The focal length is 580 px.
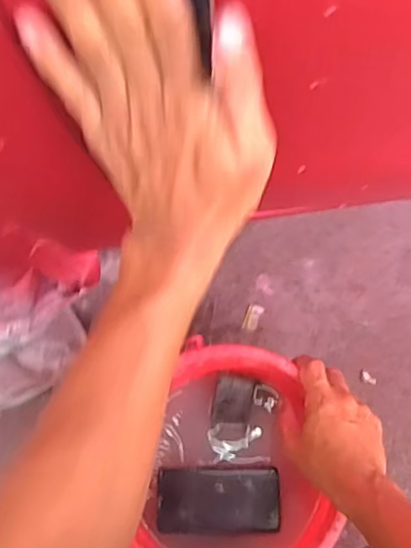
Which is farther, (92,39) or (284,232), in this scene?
(284,232)

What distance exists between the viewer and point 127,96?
0.314m

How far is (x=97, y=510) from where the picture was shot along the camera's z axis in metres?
0.308

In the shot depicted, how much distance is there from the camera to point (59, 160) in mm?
584

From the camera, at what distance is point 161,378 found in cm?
34.2

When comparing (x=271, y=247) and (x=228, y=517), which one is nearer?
(x=228, y=517)

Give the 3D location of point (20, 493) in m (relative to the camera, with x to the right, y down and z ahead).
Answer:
(-0.098, 0.117, 0.301)

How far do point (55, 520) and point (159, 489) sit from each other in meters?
0.331

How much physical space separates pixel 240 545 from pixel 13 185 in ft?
1.383

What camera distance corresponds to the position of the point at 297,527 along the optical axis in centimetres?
58.1

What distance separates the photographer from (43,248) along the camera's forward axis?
61.9 centimetres

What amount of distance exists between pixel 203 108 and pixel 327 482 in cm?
36.5

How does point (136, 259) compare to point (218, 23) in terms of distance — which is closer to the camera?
point (218, 23)

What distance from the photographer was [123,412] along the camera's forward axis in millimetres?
323

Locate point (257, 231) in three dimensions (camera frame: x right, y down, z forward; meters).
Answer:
(0.080, -0.064, 0.888)

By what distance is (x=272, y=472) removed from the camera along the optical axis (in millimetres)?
605

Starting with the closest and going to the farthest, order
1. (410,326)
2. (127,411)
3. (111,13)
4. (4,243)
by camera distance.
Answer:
1. (111,13)
2. (127,411)
3. (4,243)
4. (410,326)

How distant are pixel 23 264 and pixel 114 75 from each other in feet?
1.163

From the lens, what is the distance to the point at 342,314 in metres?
0.854

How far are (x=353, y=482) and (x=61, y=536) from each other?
296 millimetres

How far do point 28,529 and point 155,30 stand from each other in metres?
0.255

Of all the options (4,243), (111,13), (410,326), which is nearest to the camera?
(111,13)

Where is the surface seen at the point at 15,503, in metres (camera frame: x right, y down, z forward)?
(-0.100, 0.122, 0.298)
